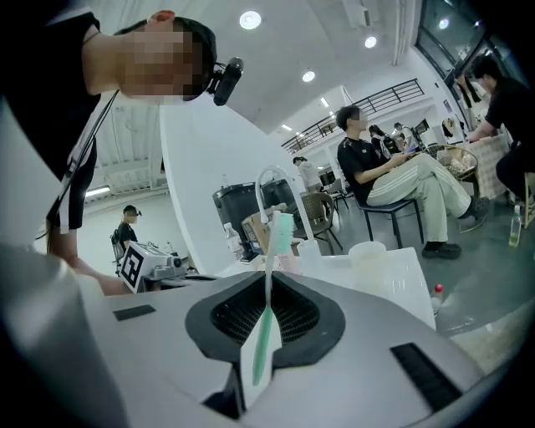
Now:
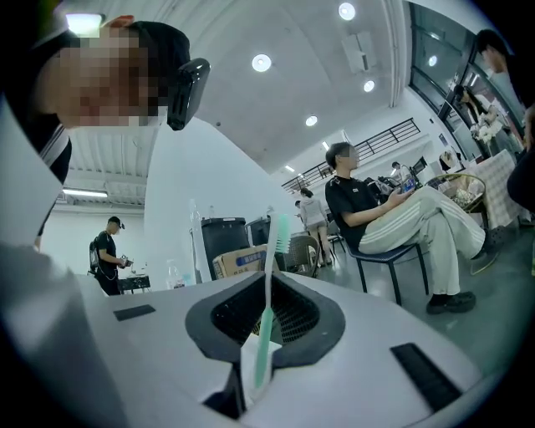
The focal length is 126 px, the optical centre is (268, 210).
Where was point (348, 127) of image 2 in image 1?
[347, 83]
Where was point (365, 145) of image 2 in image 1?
[366, 103]
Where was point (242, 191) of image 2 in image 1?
[248, 156]
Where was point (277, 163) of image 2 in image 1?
[274, 123]
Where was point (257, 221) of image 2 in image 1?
[268, 184]
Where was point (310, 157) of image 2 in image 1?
[308, 114]
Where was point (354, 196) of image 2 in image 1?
[363, 156]
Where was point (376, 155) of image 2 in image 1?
[378, 113]
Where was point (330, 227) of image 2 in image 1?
[332, 187]
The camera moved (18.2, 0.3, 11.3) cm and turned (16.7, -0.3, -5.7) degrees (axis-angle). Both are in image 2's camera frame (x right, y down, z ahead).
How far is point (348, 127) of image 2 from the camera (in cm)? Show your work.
Match in image 1: (347, 83)
Lens distortion: too large to triangulate
Depth ≈ 458.6 cm
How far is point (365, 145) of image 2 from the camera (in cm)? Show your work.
Match in image 1: (366, 103)
Lens distortion: too large to triangulate
Depth ≈ 408.4 cm
